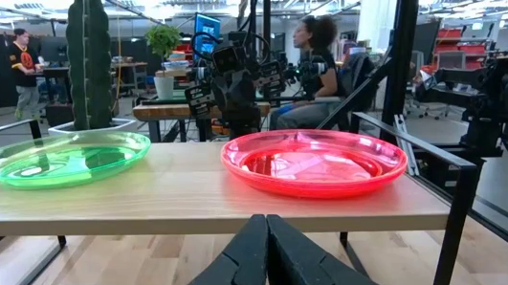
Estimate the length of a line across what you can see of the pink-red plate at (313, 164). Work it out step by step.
Physical size: about 14.7 cm
Edge pixels: (224, 164), (406, 164)
Apparent size = 406 - 224 = 182 px
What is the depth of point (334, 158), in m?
0.309
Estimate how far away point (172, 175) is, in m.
0.298
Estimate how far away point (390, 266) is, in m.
0.379
